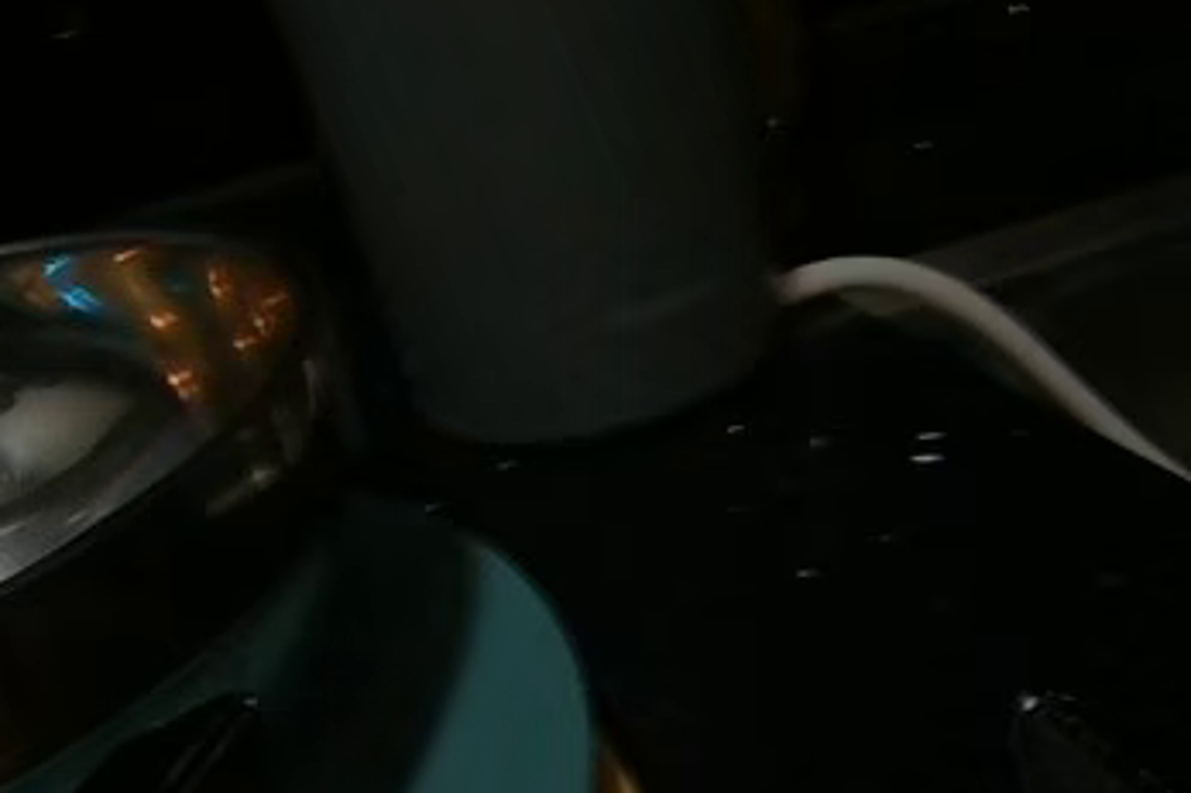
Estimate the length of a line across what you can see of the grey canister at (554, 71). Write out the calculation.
True span ≈ 10.7 cm
Endpoints: (317, 107), (734, 45)
Apparent span = √((734 - 317)² + (107 - 45)²) = 422 px
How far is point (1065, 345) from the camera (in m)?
0.47
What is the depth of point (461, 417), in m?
0.39
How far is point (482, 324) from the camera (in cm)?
36.4
